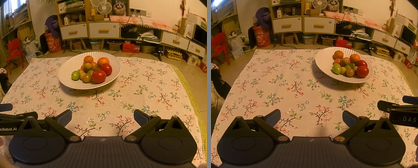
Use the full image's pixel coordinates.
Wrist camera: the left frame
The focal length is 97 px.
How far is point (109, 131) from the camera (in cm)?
19.9
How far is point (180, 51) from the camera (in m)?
0.992
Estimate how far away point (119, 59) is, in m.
0.405
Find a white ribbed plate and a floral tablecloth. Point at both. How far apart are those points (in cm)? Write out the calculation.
White ribbed plate: at (67, 72), depth ≈ 32.0 cm
Floral tablecloth: at (142, 90), depth ≈ 27.2 cm
Gap across the image ≈ 25.1 cm
Depth gap = 32.0 - 27.2 = 4.8 cm
Straight-line distance = √(gap across the image² + depth gap²) = √(25.1² + 4.8²) = 25.6 cm
